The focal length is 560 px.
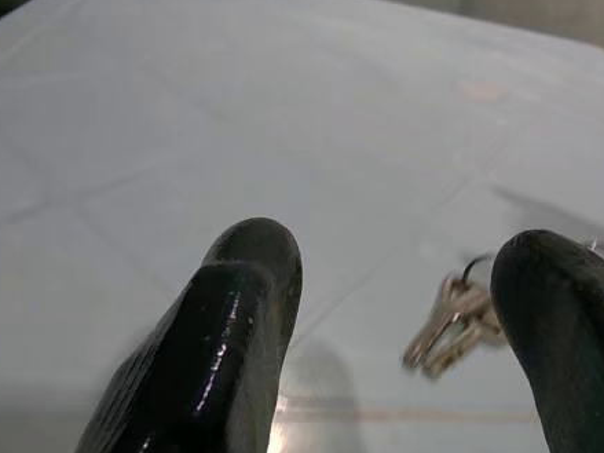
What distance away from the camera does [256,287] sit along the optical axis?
0.247 ft

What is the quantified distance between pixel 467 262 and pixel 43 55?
292 millimetres

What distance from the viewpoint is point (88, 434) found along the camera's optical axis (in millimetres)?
66

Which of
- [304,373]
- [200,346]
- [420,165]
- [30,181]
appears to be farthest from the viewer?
[420,165]

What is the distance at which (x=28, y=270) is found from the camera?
0.192 meters

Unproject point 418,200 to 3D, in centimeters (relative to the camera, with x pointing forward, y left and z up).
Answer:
(28.5, -6.1, 1.4)

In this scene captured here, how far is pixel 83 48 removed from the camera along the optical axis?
0.390m

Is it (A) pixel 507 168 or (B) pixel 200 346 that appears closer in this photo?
(B) pixel 200 346

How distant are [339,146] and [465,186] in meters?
0.076

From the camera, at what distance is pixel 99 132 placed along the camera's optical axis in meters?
0.285

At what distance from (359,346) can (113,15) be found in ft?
1.319

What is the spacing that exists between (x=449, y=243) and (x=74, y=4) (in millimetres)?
396

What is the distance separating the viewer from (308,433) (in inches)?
6.12

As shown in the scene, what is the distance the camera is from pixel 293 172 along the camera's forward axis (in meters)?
0.286

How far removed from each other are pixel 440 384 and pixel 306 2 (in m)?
0.634

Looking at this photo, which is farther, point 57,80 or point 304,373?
point 57,80

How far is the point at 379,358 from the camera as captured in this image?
7.19 inches

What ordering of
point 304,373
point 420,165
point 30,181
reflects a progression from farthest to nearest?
point 420,165, point 30,181, point 304,373

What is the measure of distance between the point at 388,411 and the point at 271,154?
167 mm

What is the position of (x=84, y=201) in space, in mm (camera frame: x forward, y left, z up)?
(232, 85, 10)

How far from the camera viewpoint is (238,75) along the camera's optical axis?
1.324 ft

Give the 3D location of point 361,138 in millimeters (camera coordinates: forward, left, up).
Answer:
(344, -37, 55)
